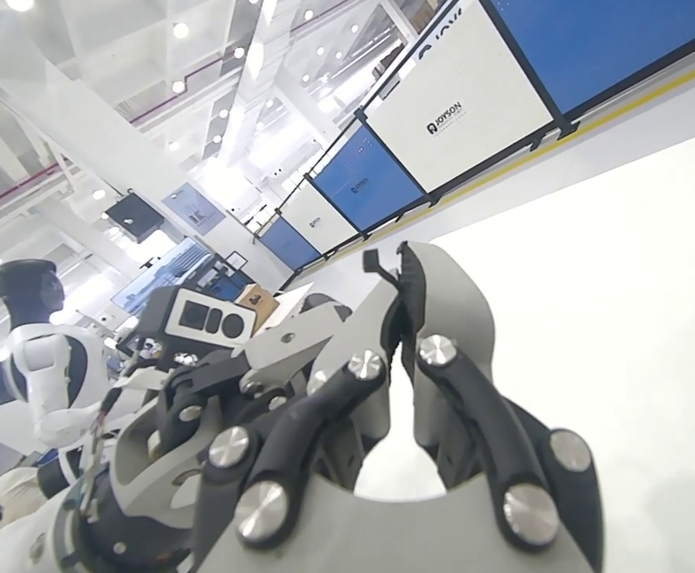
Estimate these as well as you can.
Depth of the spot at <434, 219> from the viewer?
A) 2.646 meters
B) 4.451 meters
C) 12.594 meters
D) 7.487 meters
A
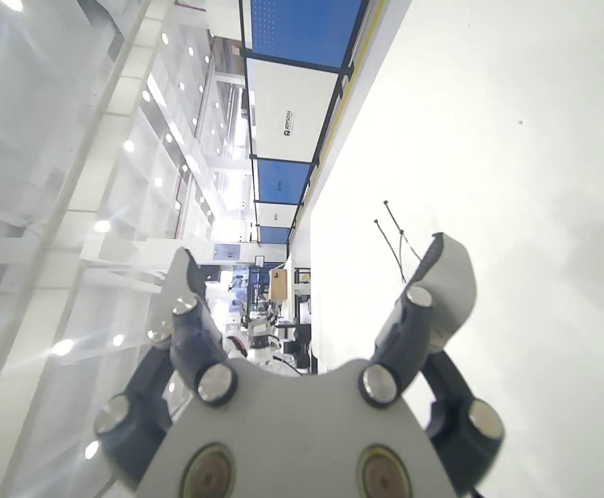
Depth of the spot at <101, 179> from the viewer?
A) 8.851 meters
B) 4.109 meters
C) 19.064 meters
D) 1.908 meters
B
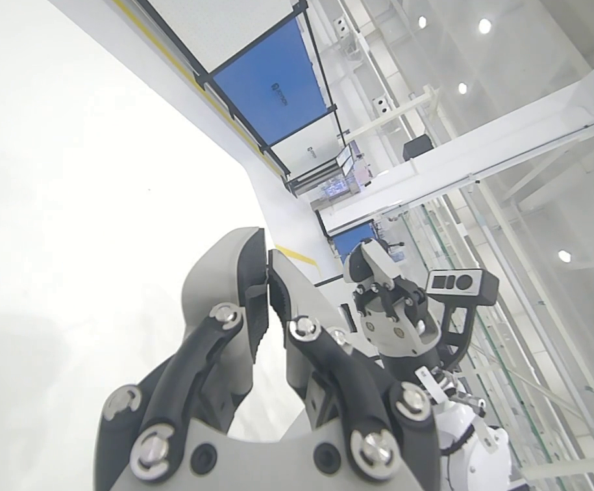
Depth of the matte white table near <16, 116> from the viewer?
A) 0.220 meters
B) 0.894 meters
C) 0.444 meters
A
